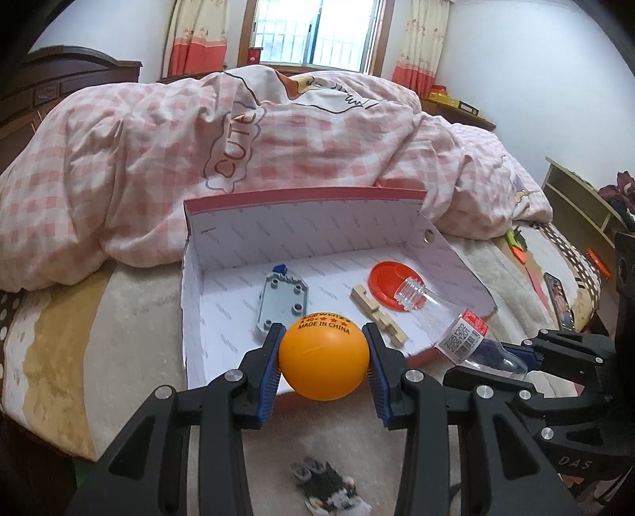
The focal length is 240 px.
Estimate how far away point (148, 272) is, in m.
0.237
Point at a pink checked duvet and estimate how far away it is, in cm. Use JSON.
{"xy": [198, 139], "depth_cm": 23.4}
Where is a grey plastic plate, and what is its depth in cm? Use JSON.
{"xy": [283, 303], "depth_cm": 22.4}
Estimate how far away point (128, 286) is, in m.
0.216
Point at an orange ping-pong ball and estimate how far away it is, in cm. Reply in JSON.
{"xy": [324, 359], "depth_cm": 8.5}
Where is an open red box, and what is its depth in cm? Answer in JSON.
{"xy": [301, 198], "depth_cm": 23.0}
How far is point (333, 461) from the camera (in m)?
0.139
